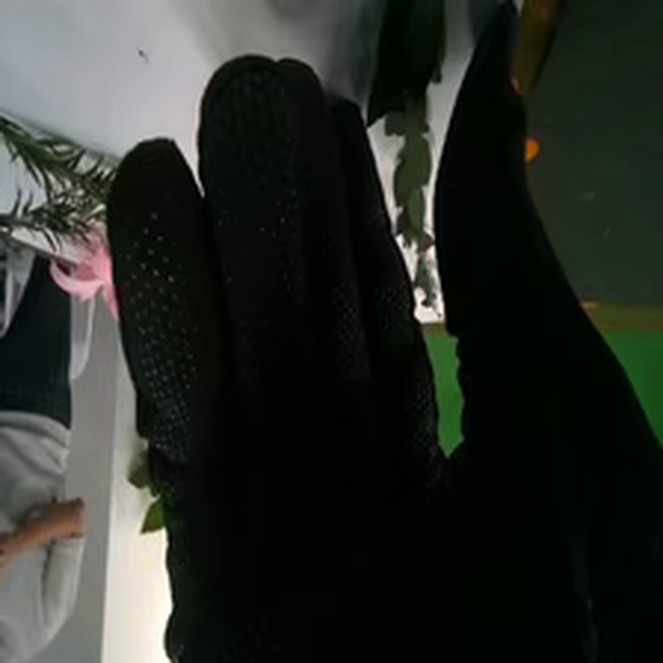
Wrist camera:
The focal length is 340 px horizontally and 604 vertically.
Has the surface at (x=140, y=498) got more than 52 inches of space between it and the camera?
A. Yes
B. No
A. Yes
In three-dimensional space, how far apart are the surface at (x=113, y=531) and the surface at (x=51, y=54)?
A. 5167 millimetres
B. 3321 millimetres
B. 3321 millimetres
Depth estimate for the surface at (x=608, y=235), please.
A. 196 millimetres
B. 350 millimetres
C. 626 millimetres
A. 196 millimetres
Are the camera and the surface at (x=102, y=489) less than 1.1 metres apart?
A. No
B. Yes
A. No
